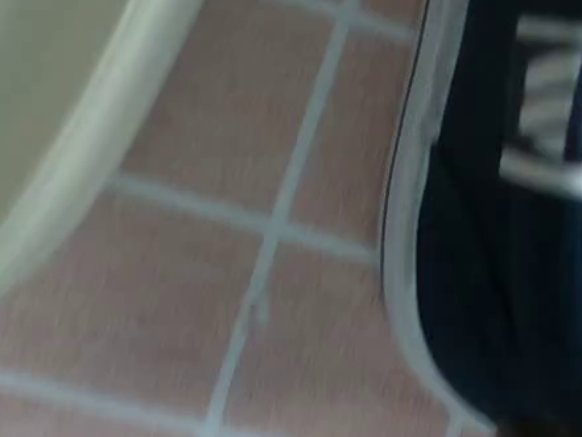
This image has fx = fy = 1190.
**How far into the scene is the spot at (x=483, y=93), counting from the camera, in centimeters?**
18.7 centimetres.

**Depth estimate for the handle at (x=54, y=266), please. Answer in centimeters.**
I don't see any handle in this image.

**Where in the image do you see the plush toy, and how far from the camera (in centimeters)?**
There isn't a plush toy in this view.

**Does the photo show a navy shoe? True or false?**
True.

**Please report the distance between the lens and the spot at (x=120, y=1). Answer in centimeters.**
18.8 centimetres.

